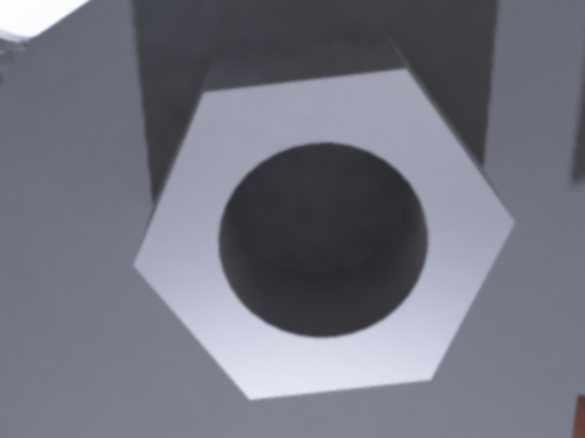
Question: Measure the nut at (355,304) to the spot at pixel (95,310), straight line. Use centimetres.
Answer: 3.8 centimeters

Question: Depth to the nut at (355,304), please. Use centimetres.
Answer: 13.6 centimeters

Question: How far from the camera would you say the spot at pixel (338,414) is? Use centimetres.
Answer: 15.6 centimeters

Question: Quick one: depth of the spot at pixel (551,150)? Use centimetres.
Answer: 14.3 centimeters

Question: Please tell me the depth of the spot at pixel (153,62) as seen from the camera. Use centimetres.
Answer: 13.8 centimeters

